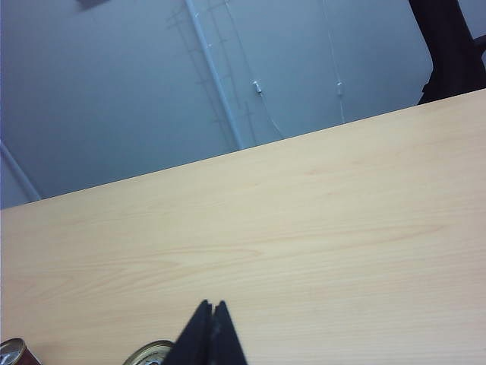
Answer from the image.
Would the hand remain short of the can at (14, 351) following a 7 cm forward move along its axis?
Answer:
yes
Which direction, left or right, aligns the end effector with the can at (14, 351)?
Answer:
left
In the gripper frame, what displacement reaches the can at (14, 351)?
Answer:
22.4 cm left, 23.9 cm down and 13.4 cm forward
